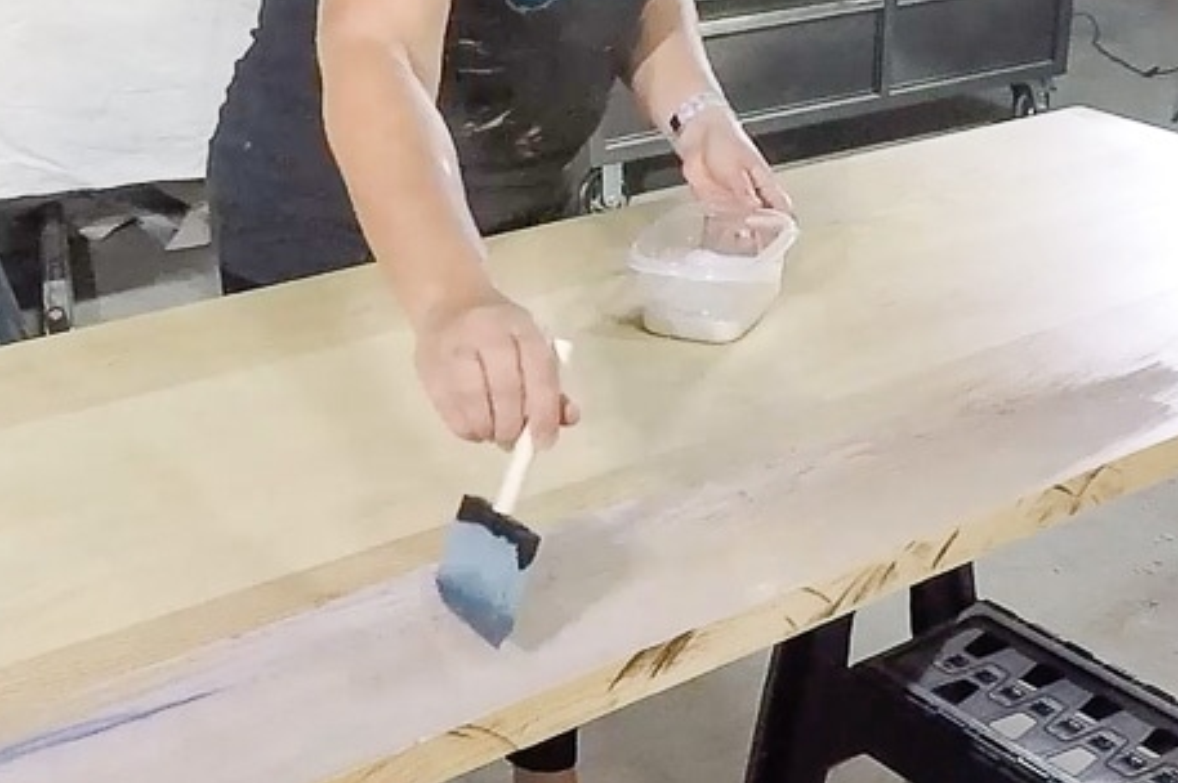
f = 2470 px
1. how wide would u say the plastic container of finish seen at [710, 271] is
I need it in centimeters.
Looks like 13.9 cm.
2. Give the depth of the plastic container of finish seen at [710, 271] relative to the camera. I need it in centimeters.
Looks like 195.8 cm.
